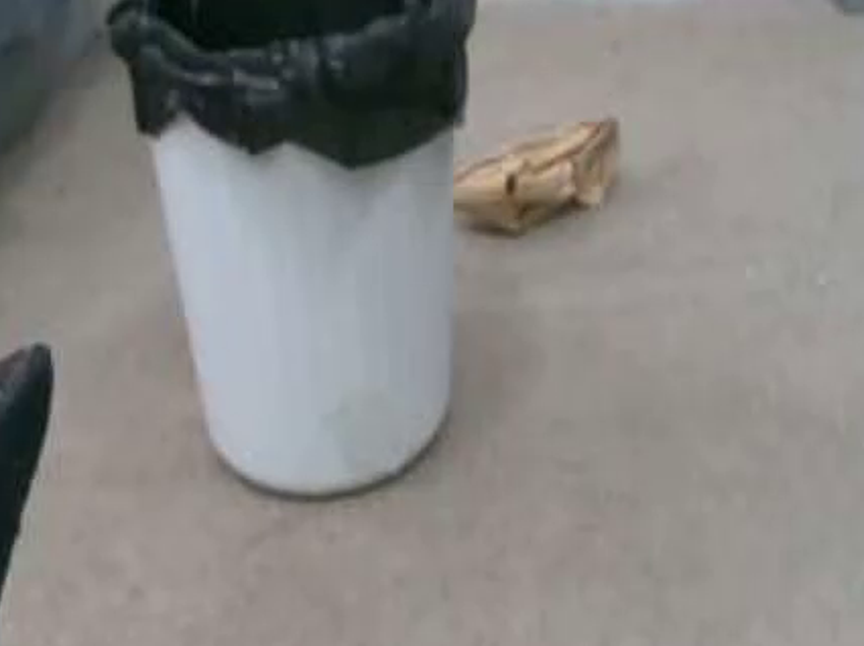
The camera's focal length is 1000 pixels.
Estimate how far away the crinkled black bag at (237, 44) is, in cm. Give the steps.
Real span ≈ 22.2 cm
Edge pixels: (114, 44), (464, 44)
Apparent span = 464 − 114 = 350 px
Depth = focal length × real span / apparent span = 1000 × 22.2 / 350 = 63.4 cm
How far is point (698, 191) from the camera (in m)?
1.043
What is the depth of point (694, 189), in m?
1.043
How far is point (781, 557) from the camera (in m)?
0.638
